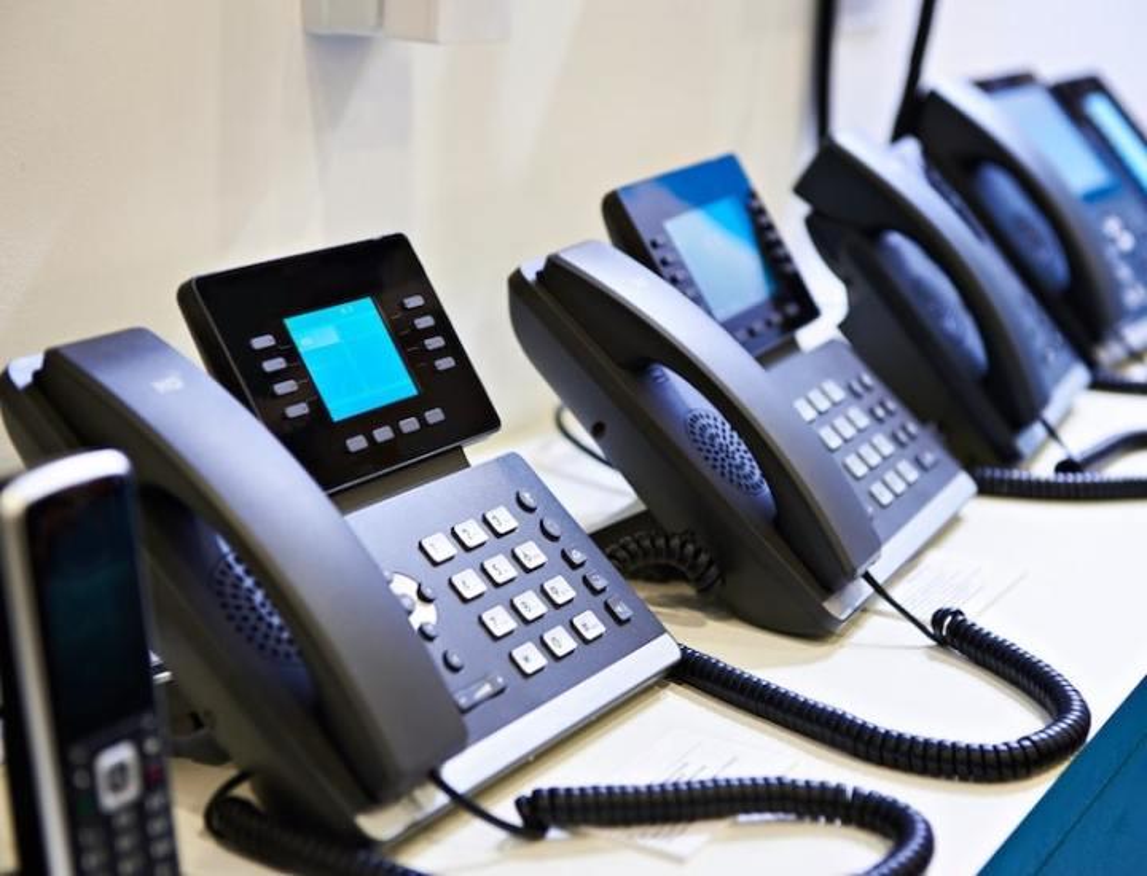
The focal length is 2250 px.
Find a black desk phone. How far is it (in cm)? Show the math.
Location: (730, 410)
Endpoints: (606, 199), (883, 577)
Size in the image = √((883 - 606)² + (577 - 199)²) = 469 px
Physical size ≈ 22.0 cm
Distance from the camera = focal length × physical size / size in the image = 2250 × 22.0 / 469 = 105.5 cm
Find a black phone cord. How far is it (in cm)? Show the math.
Location: (894, 739)
Endpoints: (679, 663), (1085, 735)
Size in the image = √((1085 - 679)² + (735 - 663)²) = 412 px
Physical size ≈ 17.7 cm
Distance from the camera = focal length × physical size / size in the image = 2250 × 17.7 / 412 = 96.7 cm
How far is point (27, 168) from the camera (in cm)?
98.5
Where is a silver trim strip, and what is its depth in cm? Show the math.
Location: (524, 738)
Endpoints: (368, 833), (674, 645)
Size in the image = √((674 - 368)² + (833 - 645)²) = 359 px
Physical size ≈ 14.5 cm
Distance from the camera = focal length × physical size / size in the image = 2250 × 14.5 / 359 = 90.9 cm
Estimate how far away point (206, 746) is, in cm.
89.6
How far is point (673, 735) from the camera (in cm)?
95.8
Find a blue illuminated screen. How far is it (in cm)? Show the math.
Location: (351, 357)
Endpoints: (311, 311), (391, 403)
Size in the image = √((391 - 311)² + (403 - 311)²) = 122 px
Physical size ≈ 5.3 cm
Distance from the camera = focal length × physical size / size in the image = 2250 × 5.3 / 122 = 97.7 cm
